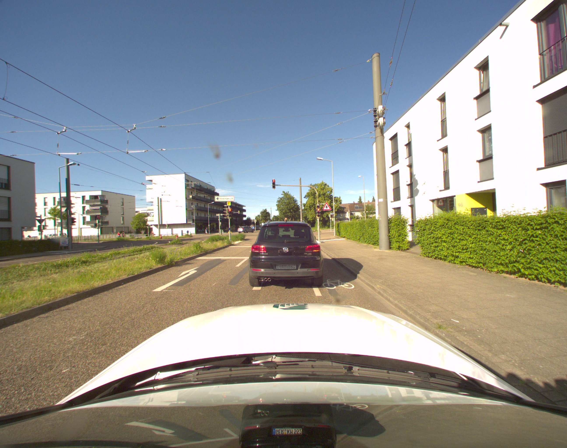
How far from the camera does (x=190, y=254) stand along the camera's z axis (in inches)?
412

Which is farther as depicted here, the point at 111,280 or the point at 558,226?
the point at 111,280

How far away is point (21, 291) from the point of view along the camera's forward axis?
4.71 metres

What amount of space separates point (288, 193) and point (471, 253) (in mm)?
63938

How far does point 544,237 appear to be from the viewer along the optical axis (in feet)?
14.1

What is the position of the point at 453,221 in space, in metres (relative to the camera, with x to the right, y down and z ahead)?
(5.20, -0.05, 6.67)

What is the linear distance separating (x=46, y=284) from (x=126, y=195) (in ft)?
254

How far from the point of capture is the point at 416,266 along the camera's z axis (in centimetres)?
648

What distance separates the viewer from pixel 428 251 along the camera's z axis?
8086mm

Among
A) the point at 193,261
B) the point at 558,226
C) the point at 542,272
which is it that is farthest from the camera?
the point at 193,261

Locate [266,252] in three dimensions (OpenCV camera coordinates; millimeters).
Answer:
(-464, 665, 4740)

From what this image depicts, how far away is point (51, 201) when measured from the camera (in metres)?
59.8

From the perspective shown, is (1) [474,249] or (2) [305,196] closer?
(1) [474,249]

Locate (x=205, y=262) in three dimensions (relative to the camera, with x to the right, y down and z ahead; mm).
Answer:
(-3427, 1653, 8865)

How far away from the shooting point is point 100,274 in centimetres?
625

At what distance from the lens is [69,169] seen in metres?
24.2

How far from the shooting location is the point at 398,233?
10394mm

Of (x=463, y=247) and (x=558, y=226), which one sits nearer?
(x=558, y=226)

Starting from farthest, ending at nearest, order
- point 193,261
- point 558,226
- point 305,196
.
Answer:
1. point 305,196
2. point 193,261
3. point 558,226

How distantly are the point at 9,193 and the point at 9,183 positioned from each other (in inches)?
38.5

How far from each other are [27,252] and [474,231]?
99.1 feet

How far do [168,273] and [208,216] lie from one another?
6803 cm

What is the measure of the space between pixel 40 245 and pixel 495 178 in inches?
1304
